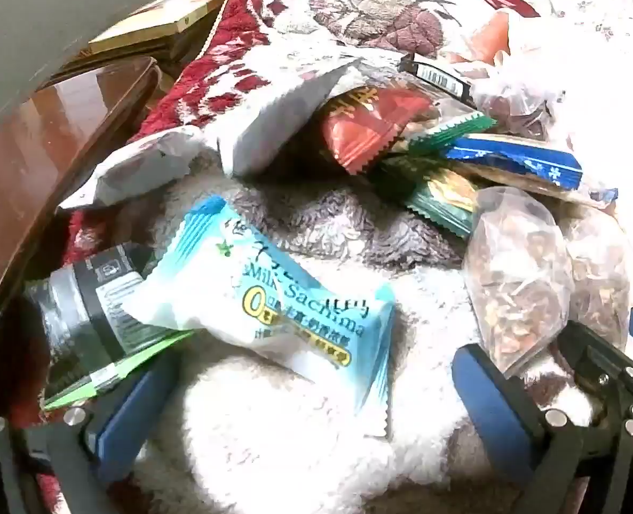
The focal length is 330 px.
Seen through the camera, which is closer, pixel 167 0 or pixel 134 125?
pixel 134 125

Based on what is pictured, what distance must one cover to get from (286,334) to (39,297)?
8.2 cm

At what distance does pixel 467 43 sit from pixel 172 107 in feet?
1.096

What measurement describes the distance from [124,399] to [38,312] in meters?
0.042

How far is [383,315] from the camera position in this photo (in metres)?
0.094

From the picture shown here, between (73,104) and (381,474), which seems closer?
(381,474)

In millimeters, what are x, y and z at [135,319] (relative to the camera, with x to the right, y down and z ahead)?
(-54, 19, 85)

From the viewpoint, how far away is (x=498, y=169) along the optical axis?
0.402ft

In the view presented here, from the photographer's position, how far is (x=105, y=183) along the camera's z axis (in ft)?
0.426

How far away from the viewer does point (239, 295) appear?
86 mm

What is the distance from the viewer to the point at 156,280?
0.088 meters

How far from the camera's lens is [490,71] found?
28.7 cm

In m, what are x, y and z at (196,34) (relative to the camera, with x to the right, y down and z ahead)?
(-0.197, -0.364, 0.419)

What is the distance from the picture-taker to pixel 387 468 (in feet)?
0.276

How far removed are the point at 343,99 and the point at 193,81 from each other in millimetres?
212

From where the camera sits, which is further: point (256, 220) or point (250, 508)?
point (256, 220)

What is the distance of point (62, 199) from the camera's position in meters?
0.146

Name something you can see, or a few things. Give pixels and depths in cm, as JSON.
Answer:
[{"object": "black-and-grey labelled jar", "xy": [89, 305], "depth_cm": 8.0}, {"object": "green wrapper", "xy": [442, 200], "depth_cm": 12.5}, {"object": "red wrapper", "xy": [366, 130], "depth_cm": 10.9}, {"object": "sachima packet", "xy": [265, 305], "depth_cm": 8.6}]
